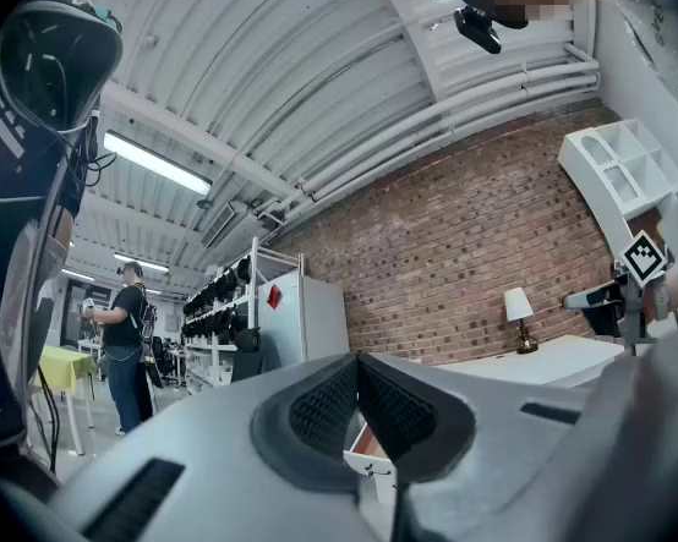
**Question:** From this vantage point, how far off is pixel column 383, row 318?
**Answer:** 1.42 m

**Question:** From this vantage point, how far off is pixel column 209, row 121?
**Answer:** 1.23 m

**Question:** From this vantage point, how far off is pixel column 450, row 203?
**Answer:** 1.27 m

**Question:** From this vantage point, how far off is pixel column 285, row 157?
**Answer:** 1.80 m

**Question:** From this vantage point, how far off is pixel column 342, row 228?
**Answer:** 1.91 m

